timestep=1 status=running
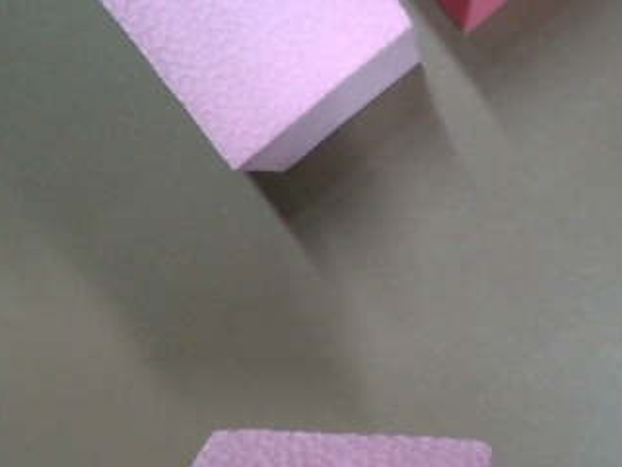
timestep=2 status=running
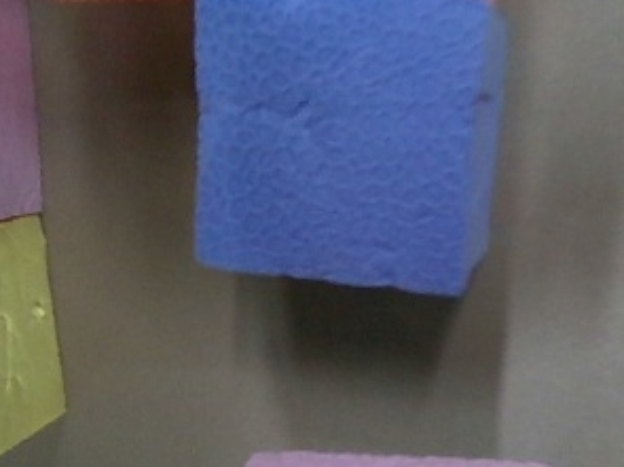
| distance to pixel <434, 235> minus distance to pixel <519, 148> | -0.050 metres. |
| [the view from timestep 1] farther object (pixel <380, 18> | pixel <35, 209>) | Pixel <35, 209>. |
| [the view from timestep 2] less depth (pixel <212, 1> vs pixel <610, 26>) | Pixel <212, 1>. |
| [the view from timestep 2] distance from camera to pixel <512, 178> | 0.216 metres. |
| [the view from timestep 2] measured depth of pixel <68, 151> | 0.251 metres. |
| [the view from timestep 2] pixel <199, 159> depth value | 0.177 metres. |
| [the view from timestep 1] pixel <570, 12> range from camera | 0.247 metres. |
